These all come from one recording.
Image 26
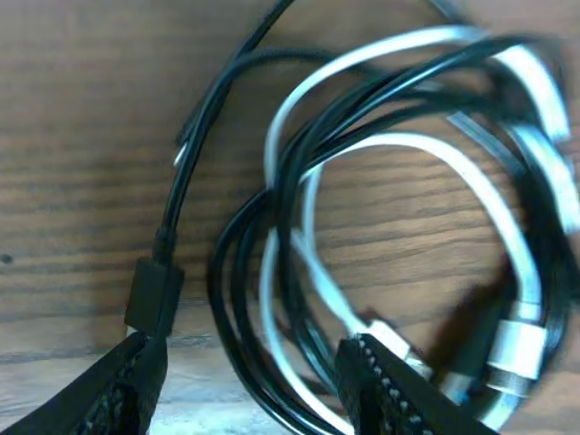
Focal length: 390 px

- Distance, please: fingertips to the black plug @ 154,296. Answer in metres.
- 0.037 meters
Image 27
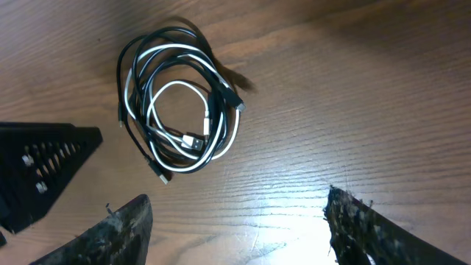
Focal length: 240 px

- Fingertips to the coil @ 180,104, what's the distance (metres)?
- 0.204 meters
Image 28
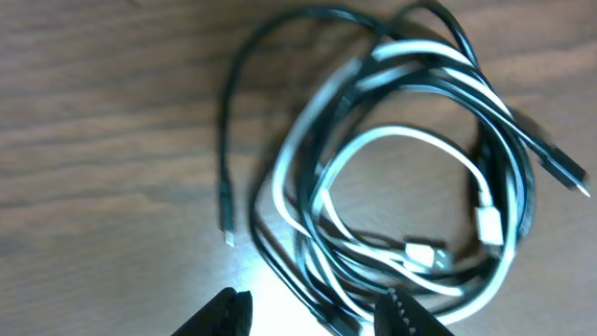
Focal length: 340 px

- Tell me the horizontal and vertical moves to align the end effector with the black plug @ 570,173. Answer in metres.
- right by 0.129 meters, up by 0.005 meters
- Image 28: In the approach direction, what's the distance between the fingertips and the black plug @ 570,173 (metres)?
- 0.084 meters
